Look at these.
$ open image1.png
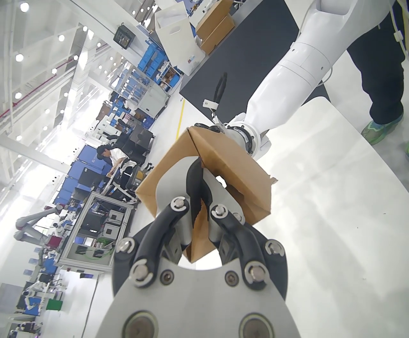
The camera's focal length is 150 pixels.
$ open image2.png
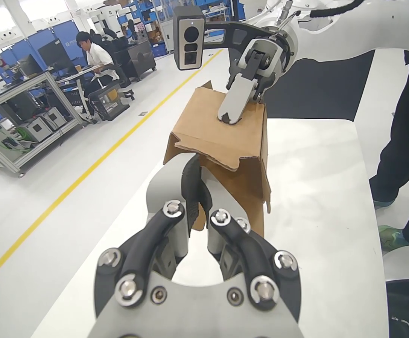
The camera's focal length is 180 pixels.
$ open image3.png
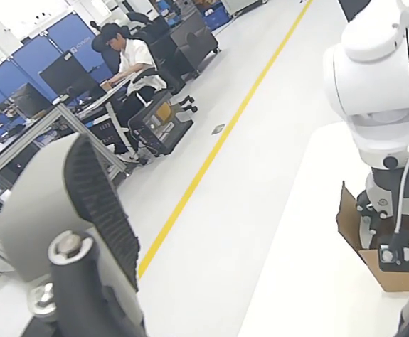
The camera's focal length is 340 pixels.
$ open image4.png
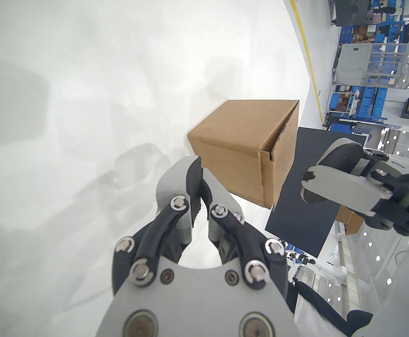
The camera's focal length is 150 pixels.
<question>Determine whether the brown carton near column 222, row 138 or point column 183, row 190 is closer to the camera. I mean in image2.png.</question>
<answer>Point column 183, row 190.</answer>
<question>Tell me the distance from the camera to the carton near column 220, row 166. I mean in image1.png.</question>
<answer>Around 12.4 cm.</answer>
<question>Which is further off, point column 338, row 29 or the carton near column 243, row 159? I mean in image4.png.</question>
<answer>Point column 338, row 29.</answer>
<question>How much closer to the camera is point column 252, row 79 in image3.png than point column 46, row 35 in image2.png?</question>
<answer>153.6 cm.</answer>
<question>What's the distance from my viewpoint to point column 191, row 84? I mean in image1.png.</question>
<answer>Around 100.3 cm.</answer>
